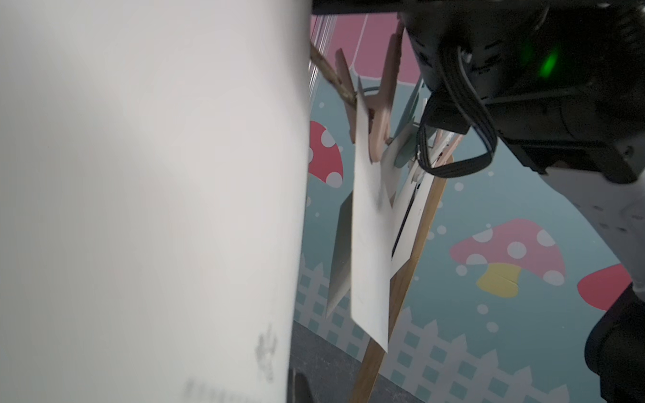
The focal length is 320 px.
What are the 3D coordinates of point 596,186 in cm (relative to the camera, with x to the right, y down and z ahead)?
(17.0, -0.8, 22.7)

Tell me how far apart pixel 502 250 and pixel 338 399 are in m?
0.442

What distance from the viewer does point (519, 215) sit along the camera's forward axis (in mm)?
711

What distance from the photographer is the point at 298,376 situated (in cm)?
8.3

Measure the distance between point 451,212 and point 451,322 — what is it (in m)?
0.232

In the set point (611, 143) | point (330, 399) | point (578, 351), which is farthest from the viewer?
point (578, 351)

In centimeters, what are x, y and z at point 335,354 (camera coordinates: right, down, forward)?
(2.7, 34.7, 77.5)

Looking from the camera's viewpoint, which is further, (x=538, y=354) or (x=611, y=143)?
(x=538, y=354)

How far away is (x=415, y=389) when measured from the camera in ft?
2.588

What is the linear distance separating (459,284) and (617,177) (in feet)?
1.937

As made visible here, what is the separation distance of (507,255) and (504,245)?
2.0 centimetres

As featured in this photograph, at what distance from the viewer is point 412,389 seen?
0.792 metres

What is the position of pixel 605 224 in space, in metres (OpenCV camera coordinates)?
(0.199, 0.016, 0.257)

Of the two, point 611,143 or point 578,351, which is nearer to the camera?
point 611,143

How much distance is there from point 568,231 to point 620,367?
0.421 m

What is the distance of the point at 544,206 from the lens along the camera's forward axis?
69.5 centimetres

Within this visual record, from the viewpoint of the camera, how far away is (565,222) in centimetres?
68.3

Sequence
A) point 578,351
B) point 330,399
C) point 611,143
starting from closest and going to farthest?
point 611,143 → point 330,399 → point 578,351

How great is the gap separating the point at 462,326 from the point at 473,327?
2.2cm

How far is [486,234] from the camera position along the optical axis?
2.407ft

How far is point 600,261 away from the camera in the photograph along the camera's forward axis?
2.172ft

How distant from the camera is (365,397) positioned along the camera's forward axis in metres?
0.520
